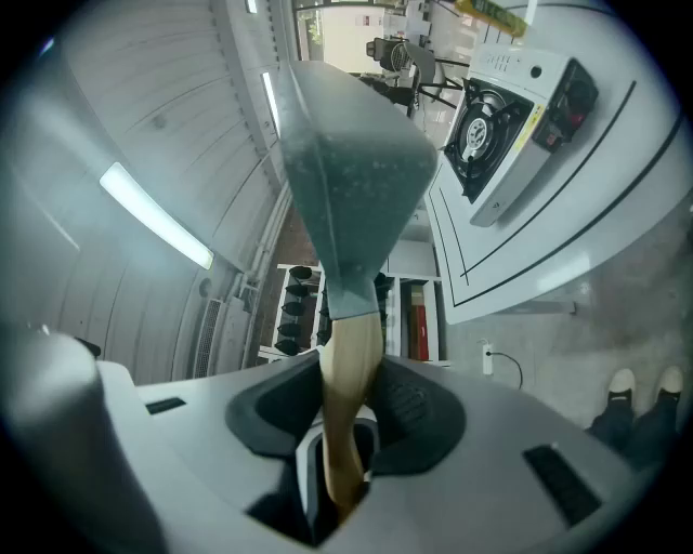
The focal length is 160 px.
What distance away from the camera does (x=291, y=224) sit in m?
2.852

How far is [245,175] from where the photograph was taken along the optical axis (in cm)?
201.7

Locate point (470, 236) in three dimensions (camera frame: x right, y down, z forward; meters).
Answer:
(0.327, -0.103, 0.367)

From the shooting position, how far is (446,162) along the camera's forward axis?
328 mm

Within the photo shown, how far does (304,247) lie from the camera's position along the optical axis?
2675mm

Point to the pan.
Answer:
[353, 185]

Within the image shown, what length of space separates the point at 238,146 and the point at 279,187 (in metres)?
1.151

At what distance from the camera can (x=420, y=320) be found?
1.793 metres

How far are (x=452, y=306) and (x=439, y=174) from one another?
1.612ft

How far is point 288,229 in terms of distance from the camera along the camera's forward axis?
2.807 meters

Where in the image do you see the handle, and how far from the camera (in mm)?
(349, 379), 84 mm

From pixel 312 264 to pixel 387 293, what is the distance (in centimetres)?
128.6

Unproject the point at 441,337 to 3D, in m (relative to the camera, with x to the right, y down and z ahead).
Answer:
(1.076, 0.711, 1.653)

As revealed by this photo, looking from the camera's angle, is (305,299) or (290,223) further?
(290,223)

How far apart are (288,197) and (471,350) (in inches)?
139.43

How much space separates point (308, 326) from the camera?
186.9cm

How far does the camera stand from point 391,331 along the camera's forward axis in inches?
66.57

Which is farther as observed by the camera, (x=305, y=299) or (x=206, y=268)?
(x=305, y=299)
